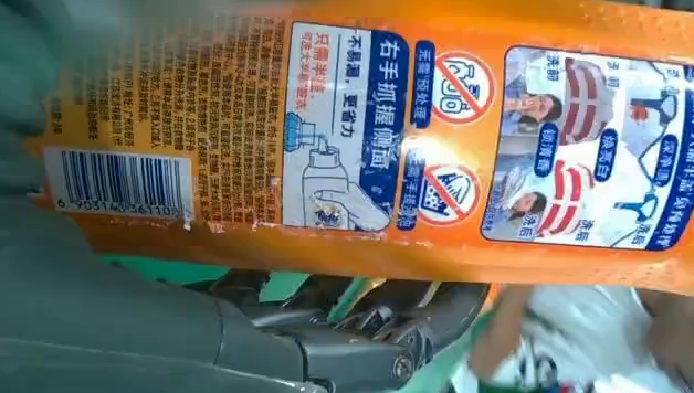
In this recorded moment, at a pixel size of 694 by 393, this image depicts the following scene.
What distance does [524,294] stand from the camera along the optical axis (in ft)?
3.103

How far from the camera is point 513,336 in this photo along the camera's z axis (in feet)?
3.045

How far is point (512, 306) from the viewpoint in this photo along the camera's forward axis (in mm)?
937

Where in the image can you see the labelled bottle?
(456, 134)

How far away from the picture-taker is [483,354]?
93.0cm
